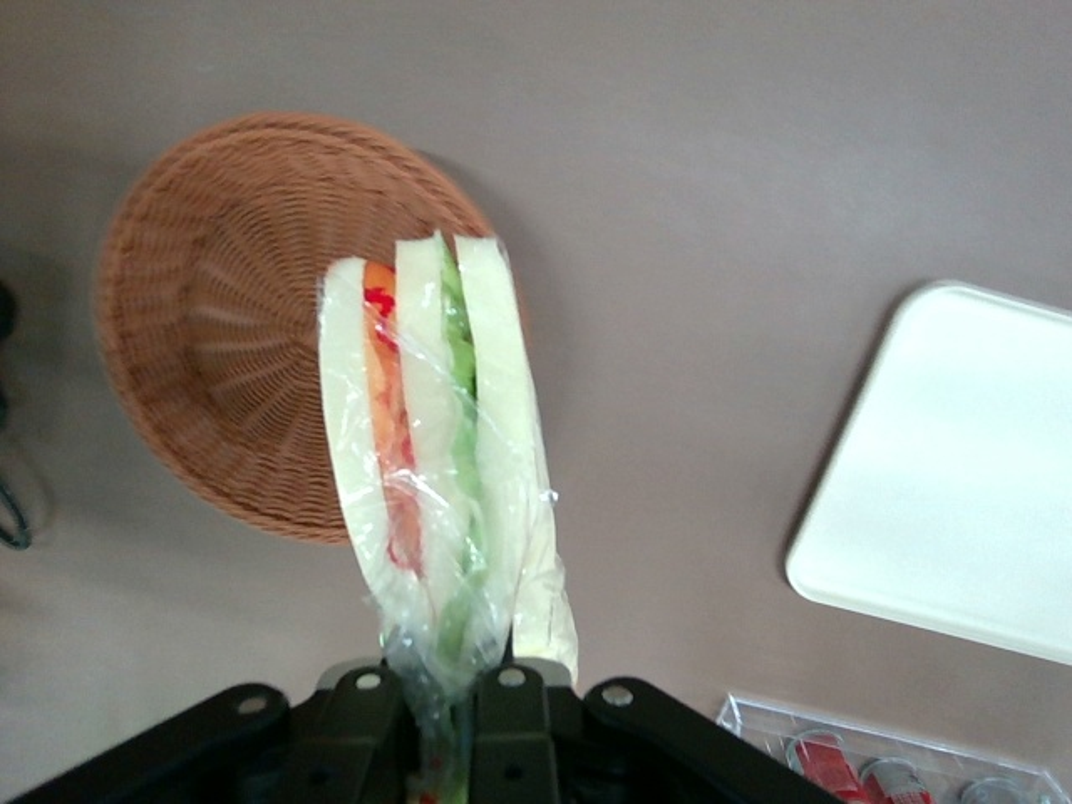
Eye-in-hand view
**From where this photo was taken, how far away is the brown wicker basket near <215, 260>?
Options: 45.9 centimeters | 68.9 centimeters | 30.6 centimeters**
45.9 centimeters

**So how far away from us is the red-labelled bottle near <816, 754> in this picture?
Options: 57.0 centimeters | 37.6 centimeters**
57.0 centimeters

